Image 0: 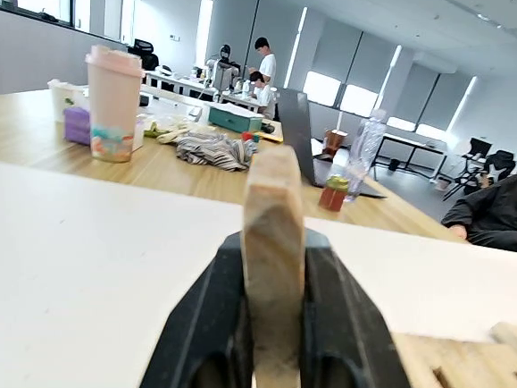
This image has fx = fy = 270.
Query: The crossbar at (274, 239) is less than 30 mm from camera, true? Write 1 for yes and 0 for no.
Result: 0
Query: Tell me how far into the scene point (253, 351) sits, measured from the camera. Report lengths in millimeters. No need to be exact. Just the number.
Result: 67
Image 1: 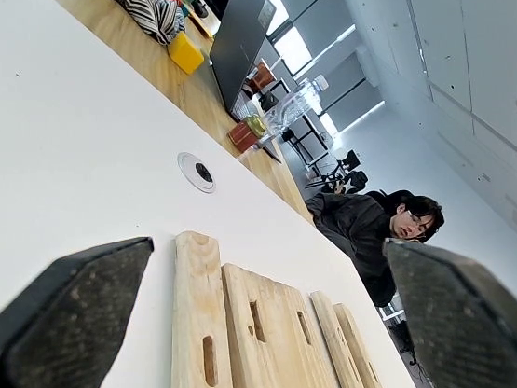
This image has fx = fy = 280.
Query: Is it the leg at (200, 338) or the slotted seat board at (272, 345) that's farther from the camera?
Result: slotted seat board
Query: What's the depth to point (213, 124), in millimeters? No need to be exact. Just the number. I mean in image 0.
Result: 1118
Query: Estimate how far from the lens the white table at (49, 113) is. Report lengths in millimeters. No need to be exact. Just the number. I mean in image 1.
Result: 219
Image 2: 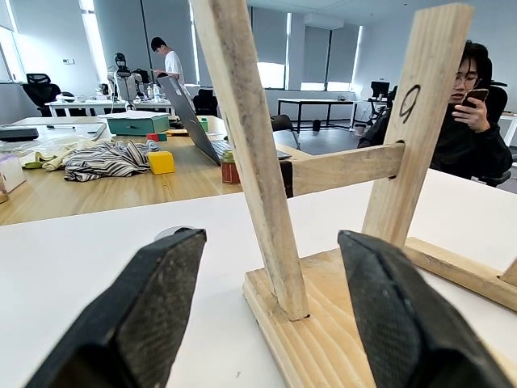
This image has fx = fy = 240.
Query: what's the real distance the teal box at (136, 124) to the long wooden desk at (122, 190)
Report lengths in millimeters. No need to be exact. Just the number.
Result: 592
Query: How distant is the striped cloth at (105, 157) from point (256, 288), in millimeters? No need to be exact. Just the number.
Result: 534
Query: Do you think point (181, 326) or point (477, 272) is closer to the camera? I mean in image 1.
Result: point (477, 272)
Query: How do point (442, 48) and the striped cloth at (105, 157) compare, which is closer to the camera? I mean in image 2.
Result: point (442, 48)
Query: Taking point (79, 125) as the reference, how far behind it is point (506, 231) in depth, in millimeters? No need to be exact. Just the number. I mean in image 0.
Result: 390
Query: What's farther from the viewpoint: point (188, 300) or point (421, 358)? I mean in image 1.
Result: point (188, 300)
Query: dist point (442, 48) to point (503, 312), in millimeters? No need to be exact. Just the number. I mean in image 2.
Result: 240
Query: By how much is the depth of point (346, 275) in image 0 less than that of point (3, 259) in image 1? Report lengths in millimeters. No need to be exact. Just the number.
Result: 76
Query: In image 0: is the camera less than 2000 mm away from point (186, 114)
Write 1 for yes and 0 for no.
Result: 1
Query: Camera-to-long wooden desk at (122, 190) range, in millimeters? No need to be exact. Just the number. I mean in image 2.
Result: 467
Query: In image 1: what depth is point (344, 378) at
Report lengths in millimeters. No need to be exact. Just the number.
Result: 304
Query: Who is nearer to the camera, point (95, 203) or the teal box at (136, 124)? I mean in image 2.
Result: point (95, 203)
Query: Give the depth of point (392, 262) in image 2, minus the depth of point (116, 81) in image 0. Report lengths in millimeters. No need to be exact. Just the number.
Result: -404
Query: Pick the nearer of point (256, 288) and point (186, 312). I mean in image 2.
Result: point (186, 312)
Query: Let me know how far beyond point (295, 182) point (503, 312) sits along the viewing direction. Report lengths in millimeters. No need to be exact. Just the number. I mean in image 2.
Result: 60
